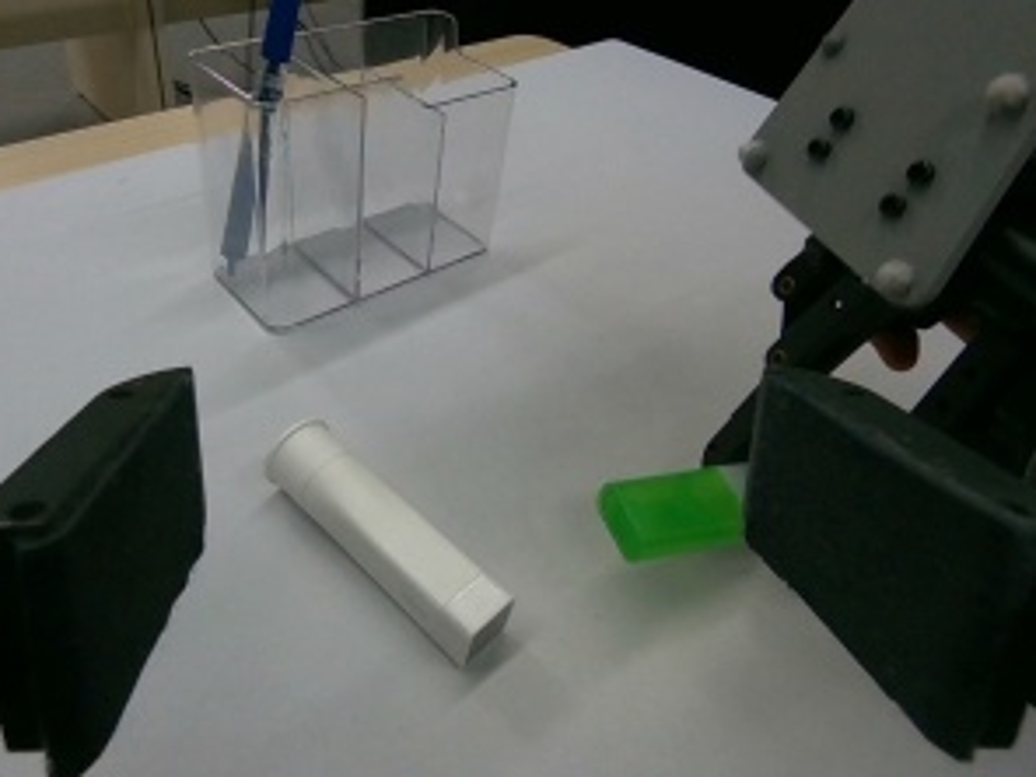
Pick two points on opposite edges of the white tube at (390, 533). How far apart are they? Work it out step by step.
True size ≈ 2.3 cm
Endpoints: (360, 565), (414, 510)
Size in pixels = √((414 − 360)² + (565 − 510)²) = 77 px
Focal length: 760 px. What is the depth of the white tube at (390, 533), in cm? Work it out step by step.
Distance = focal length × true size ÷ size in pixels = 760 × 2.3 ÷ 77 = 22.7 cm
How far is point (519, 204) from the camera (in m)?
0.425
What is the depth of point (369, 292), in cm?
34.4
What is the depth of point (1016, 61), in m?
0.137
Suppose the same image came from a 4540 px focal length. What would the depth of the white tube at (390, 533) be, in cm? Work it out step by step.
Distance = focal length × true size ÷ size in pixels = 4540 × 2.3 ÷ 77 = 135.6 cm
